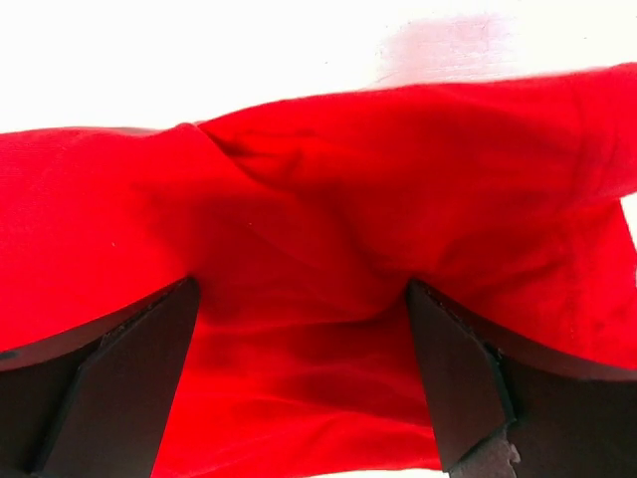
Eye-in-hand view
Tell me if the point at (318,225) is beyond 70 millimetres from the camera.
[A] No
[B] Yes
[B] Yes
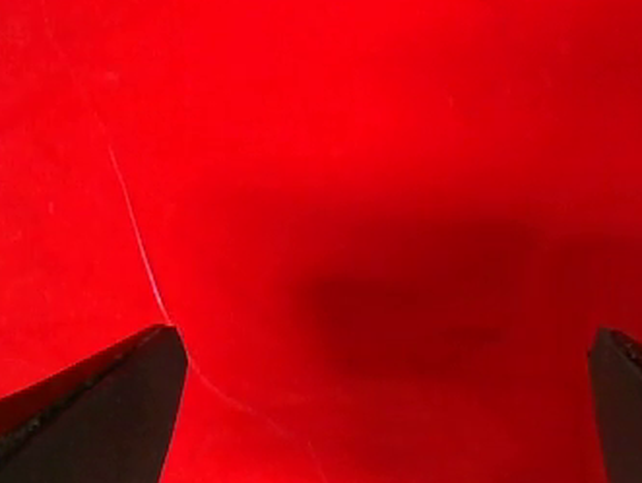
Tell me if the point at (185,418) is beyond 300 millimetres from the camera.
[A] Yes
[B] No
[B] No
